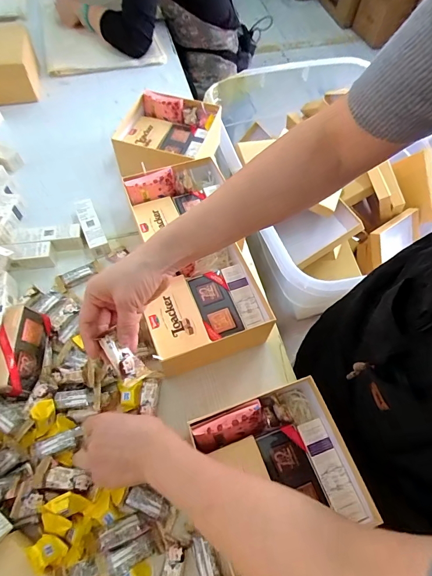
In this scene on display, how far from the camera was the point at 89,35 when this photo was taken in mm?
966

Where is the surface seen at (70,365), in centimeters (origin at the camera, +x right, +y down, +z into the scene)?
(-20.2, 10.8, 48.1)

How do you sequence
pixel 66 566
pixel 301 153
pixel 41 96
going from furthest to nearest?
1. pixel 41 96
2. pixel 66 566
3. pixel 301 153

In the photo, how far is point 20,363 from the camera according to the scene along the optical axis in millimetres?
461

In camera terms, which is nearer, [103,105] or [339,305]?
[339,305]

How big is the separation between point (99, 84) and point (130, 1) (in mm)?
204

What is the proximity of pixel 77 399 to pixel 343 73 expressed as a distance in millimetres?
1097

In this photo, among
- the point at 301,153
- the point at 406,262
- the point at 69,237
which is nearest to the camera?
the point at 301,153

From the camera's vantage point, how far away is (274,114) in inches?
41.49

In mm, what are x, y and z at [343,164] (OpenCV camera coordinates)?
(121, -117, 328)

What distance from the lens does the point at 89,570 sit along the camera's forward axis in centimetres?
37.4

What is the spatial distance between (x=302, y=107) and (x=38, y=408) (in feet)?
3.39

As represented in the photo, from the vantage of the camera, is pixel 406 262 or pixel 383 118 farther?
pixel 406 262

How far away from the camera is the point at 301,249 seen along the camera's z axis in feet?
2.35

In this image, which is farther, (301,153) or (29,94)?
(29,94)

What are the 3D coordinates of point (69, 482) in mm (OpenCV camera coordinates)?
(-174, 230, 410)

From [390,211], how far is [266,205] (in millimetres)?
600

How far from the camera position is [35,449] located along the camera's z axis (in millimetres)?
431

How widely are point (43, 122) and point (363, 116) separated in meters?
0.80

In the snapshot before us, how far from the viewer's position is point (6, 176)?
665 millimetres

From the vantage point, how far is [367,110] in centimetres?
27.5

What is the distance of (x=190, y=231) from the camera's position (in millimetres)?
356

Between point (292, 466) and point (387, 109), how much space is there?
0.39 metres
